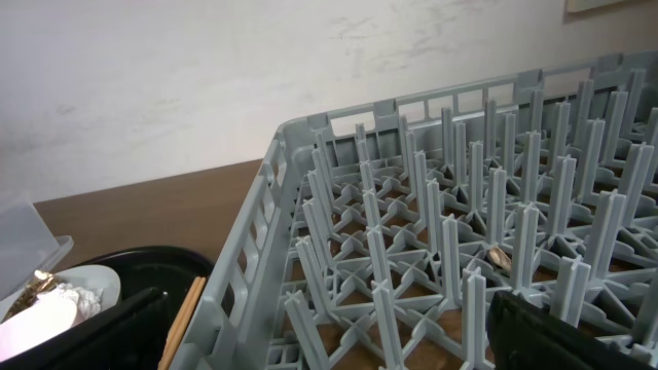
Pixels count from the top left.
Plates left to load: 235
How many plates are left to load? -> 235 plates
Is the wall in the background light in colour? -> Yes, the wall in the background is light in colour.
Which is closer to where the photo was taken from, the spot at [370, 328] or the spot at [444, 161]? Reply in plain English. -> The spot at [370, 328], it seems.
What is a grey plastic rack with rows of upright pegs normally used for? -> It is normally used for holding dishes such as plates upright while they are washed or dried.
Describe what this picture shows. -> A grey plastic rack with many upright pegs sits on a brown surface in front of a pale wall, with a few other items to its left.
